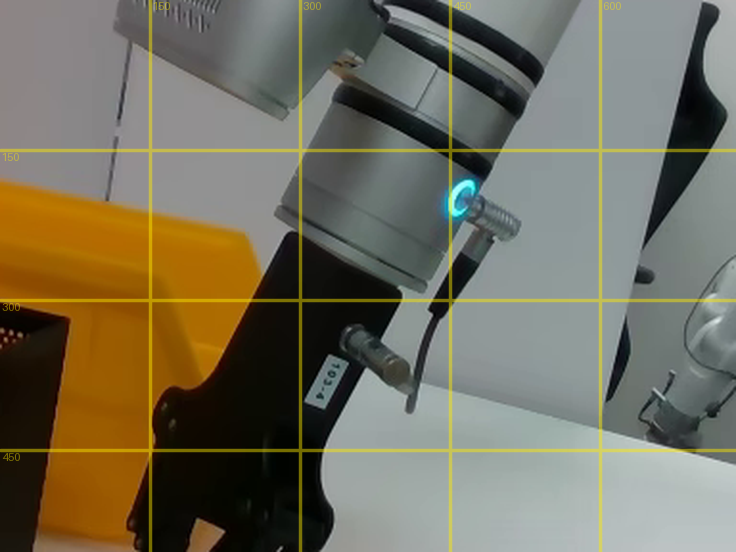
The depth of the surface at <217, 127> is 0.864 m.
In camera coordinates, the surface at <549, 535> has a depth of 0.585 m.
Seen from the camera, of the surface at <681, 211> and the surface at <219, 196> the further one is the surface at <681, 211>.
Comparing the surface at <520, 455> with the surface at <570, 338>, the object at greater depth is the surface at <570, 338>.
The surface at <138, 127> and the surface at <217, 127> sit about 0.062 m from each other.
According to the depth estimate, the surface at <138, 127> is 0.878 m from the camera.
